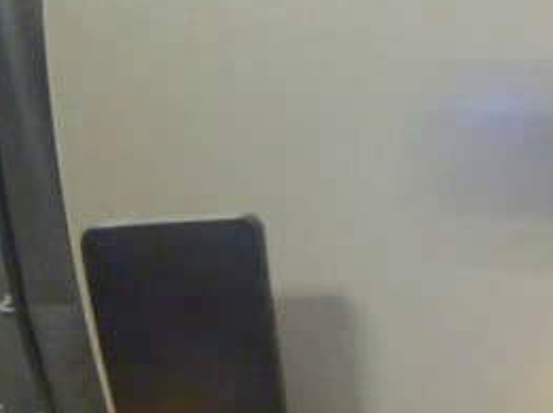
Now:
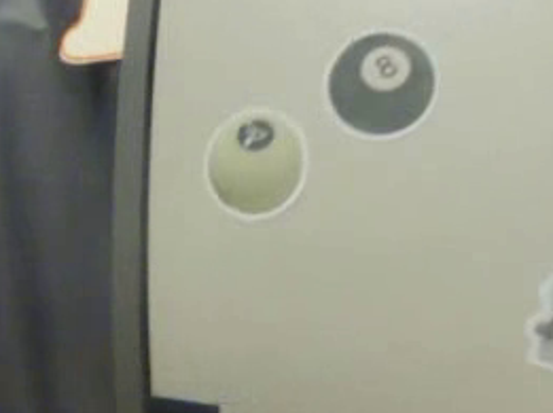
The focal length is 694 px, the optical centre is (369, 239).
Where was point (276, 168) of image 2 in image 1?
out of view
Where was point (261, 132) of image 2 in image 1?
out of view
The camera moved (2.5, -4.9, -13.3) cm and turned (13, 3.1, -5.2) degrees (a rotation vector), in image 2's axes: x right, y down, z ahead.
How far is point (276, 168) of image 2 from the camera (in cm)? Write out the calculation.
In image 1: out of view, so can't triangulate
Depth ≈ 26.4 cm
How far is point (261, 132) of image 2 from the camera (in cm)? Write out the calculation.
In image 1: out of view, so can't triangulate
Depth ≈ 26.7 cm
